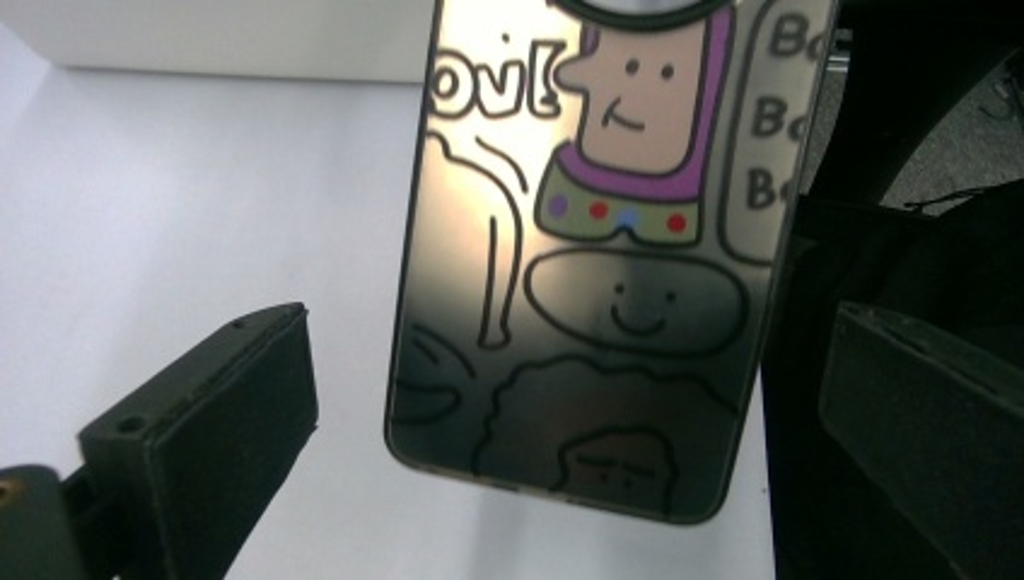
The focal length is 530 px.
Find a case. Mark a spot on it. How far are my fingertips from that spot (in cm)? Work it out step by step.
Where the fingertips would meet: at (557, 325), depth ≈ 11.4 cm
Case: at (604, 242), depth ≈ 10.9 cm
Ahead = object depth − fingertip depth = 10.9 − 11.4 = -0.5 cm
Right of the fingertips ≈ 1.0 cm
Down from the fingertips ≈ -1.7 cm
Distance = √(ahead² + right² + down²) = √((-0.5)² + 1.0² + (-1.7)²) = 2.0 cm
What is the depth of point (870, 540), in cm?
21.5
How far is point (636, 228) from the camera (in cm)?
10.8
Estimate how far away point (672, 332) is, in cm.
11.0
